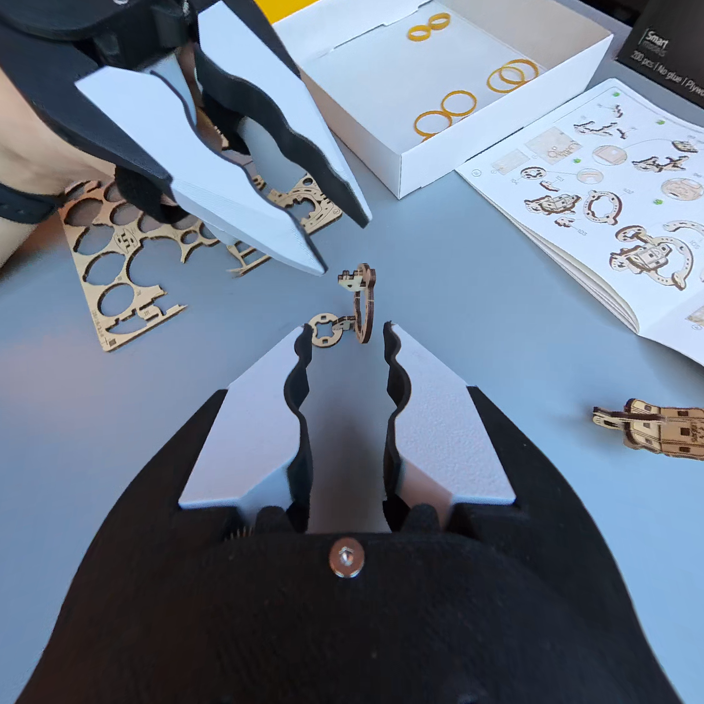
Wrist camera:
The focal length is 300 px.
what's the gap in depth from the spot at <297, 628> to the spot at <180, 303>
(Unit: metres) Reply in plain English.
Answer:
Depth difference is 0.155 meters.
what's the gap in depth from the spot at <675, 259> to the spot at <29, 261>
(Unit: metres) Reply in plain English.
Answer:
Depth difference is 0.064 meters.
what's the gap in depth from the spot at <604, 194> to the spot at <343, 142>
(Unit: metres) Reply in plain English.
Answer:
Depth difference is 0.048 meters.
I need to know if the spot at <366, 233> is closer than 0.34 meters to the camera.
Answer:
yes
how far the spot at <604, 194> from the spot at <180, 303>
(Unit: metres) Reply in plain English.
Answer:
My estimate is 0.280 meters.
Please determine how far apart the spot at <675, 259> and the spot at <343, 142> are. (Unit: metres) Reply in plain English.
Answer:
That's roughly 0.226 meters.
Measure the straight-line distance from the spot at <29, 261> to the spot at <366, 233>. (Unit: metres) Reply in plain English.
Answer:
Looks like 0.255 meters.
